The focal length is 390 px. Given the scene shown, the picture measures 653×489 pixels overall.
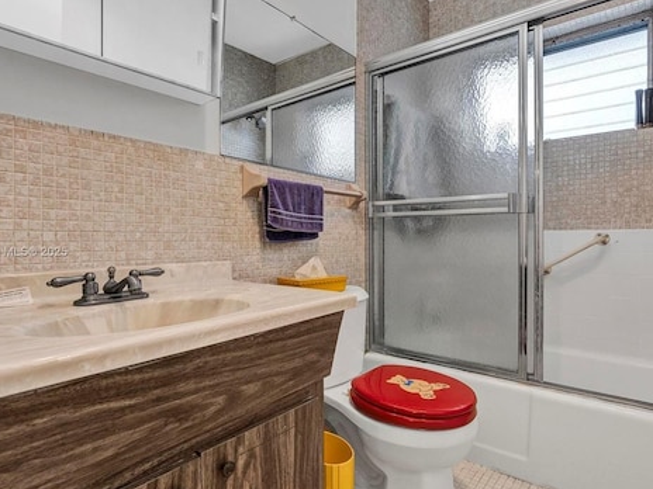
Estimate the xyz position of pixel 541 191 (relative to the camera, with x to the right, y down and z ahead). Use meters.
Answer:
(0.86, -0.21, 1.54)

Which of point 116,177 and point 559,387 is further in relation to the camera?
point 559,387

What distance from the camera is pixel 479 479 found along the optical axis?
4.88 feet

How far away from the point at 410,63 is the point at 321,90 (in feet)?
1.65

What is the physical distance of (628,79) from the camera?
1982 mm

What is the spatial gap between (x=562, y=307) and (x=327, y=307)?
1857mm

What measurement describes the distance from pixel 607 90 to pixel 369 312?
5.66 ft

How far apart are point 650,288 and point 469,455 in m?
1.22

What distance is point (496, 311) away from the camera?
1.67m

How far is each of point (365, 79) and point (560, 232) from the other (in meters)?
1.34

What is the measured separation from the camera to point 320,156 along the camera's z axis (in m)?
1.75

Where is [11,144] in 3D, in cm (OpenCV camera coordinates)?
(-70, -22, 89)

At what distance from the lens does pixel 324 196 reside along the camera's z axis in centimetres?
169

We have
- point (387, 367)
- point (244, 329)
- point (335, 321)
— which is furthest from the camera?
point (387, 367)

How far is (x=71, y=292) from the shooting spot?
955mm

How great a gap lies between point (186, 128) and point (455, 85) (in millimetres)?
1237

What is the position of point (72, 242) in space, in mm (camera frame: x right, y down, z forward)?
(-623, -5, 976)

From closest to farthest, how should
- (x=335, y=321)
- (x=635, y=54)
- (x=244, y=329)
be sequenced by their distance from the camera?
(x=244, y=329) < (x=335, y=321) < (x=635, y=54)

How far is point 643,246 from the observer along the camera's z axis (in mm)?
1861

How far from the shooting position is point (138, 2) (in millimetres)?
1036

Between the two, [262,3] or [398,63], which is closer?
[262,3]

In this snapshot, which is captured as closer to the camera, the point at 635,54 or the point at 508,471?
the point at 508,471

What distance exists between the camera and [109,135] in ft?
3.43
